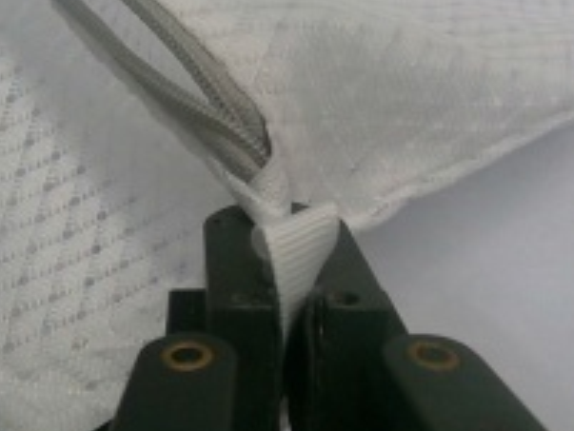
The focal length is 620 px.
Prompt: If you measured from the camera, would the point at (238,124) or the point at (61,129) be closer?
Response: the point at (238,124)

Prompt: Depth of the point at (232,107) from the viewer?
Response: 10.7 centimeters

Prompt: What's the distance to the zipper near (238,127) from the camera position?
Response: 10.6 centimeters

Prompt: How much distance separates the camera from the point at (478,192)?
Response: 17.1 centimeters

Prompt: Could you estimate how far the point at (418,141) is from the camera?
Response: 16.4 centimeters

